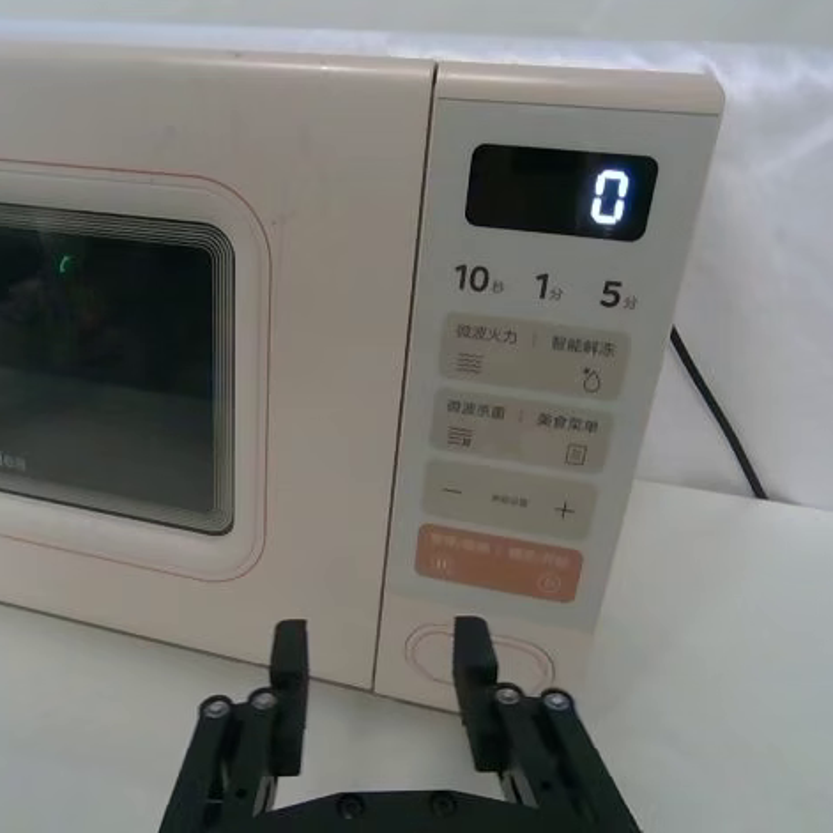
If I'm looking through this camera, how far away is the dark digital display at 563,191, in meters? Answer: 0.206 meters
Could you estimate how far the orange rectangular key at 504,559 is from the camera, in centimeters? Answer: 25.5 centimeters
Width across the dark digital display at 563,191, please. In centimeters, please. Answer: 2.4 centimeters
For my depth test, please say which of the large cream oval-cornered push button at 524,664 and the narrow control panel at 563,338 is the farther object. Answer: the large cream oval-cornered push button
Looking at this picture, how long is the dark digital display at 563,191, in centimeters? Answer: 5.3 centimeters
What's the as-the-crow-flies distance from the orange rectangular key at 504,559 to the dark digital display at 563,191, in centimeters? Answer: 12.9 centimeters
